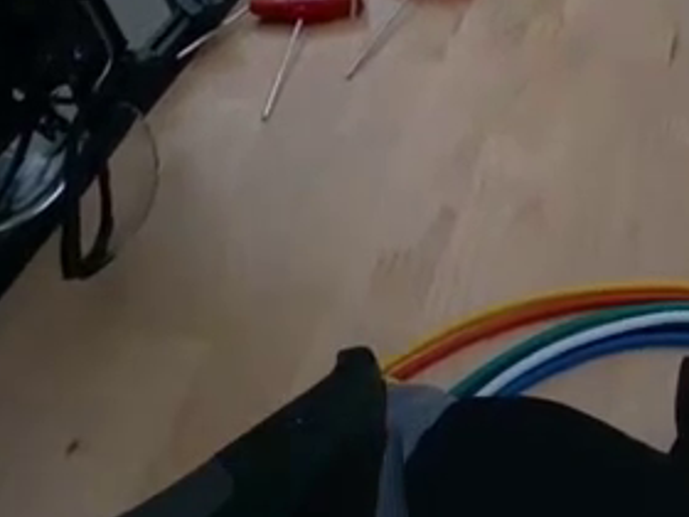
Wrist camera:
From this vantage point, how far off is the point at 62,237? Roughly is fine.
44 centimeters
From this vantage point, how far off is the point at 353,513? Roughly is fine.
9 centimeters
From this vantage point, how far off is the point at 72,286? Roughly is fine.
41 centimeters
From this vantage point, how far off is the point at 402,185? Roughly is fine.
41 centimeters
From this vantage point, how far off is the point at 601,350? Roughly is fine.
31 centimeters
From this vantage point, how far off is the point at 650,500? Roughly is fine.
23 centimeters
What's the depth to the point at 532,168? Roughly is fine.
39 centimeters
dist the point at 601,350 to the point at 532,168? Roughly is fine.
12 centimeters
